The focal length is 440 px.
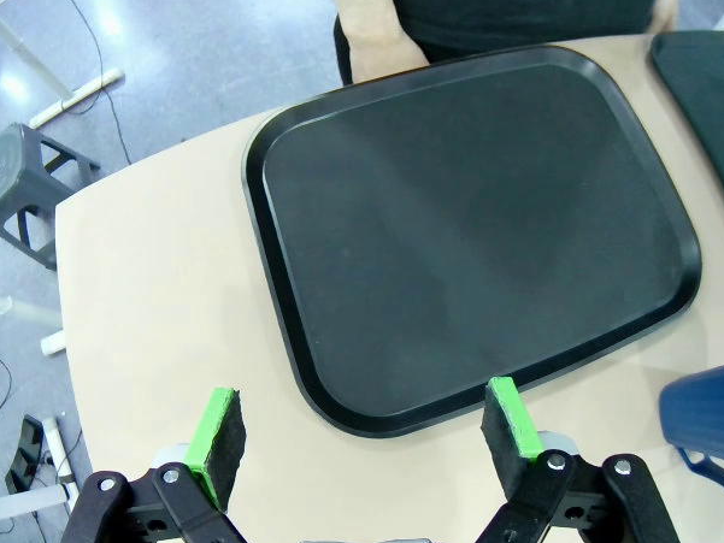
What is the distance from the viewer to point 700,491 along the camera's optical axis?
25.5 cm

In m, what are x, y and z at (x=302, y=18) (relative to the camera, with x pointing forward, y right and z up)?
(1.444, -0.223, 0.953)

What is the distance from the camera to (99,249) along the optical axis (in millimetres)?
330

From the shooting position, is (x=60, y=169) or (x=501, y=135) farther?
(x=60, y=169)

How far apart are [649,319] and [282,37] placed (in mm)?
1535

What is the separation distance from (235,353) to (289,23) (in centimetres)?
151.7

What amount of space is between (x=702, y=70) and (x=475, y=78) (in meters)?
0.298

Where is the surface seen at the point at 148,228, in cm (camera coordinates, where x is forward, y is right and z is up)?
(33.2, -17.7, 3.6)

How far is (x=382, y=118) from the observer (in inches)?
13.44

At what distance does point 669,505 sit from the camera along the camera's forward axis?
256 mm

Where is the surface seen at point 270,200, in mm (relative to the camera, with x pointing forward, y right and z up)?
(328, -70, 55)

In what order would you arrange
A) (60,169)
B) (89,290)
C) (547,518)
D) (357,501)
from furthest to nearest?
(60,169) > (89,290) > (357,501) > (547,518)

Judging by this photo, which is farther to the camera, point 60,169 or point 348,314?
point 60,169

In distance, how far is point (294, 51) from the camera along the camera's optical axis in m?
1.401

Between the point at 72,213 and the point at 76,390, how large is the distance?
161 millimetres

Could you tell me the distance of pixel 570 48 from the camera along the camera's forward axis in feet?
1.126

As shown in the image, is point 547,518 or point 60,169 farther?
point 60,169

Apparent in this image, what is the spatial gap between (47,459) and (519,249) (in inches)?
61.31

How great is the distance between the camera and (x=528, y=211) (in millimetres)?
316

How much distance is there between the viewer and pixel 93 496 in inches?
3.19

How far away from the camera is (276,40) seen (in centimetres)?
142.2

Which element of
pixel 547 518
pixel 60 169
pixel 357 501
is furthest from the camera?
pixel 60 169

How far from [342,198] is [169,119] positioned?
1.336m
